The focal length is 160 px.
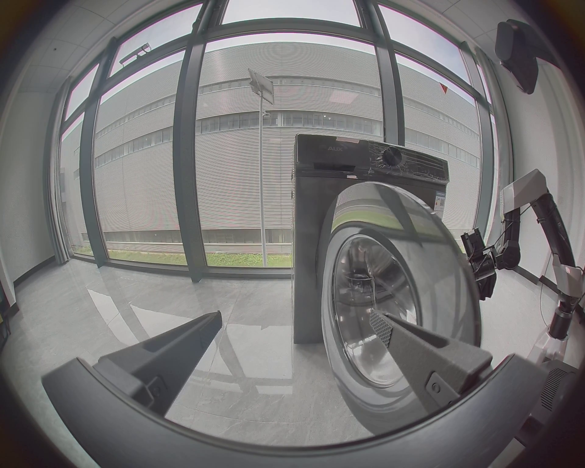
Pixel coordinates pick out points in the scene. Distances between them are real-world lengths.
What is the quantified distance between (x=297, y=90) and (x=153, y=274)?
191.0cm

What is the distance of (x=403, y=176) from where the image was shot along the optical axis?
0.420 meters

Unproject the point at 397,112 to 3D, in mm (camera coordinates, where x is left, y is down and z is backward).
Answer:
(-715, -824, -783)

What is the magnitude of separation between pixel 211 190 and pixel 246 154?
0.366 m

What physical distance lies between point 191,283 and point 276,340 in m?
0.836

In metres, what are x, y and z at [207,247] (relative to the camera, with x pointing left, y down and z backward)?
(0.690, 0.116, -1.191)

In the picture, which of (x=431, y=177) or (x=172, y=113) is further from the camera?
(x=172, y=113)

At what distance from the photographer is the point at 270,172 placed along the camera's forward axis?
1042 mm

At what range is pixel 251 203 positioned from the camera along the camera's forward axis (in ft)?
3.619

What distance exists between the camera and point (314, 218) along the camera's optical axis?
0.462 metres

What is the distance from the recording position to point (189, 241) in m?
1.016

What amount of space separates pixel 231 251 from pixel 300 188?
3.159 ft

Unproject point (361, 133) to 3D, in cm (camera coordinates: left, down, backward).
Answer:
(-50.4, -72.0, -96.8)

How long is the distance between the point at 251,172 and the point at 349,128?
2.509ft

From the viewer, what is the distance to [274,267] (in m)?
1.257

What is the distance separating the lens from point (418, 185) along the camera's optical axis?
17.00 inches

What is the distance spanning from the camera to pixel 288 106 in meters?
0.902

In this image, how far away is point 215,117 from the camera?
0.906 meters

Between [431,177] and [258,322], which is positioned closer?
[431,177]

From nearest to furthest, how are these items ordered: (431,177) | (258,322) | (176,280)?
(431,177), (258,322), (176,280)

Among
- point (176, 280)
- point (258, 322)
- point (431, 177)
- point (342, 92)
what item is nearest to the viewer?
point (431, 177)

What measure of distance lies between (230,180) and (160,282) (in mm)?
1018

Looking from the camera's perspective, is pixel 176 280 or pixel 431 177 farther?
pixel 176 280
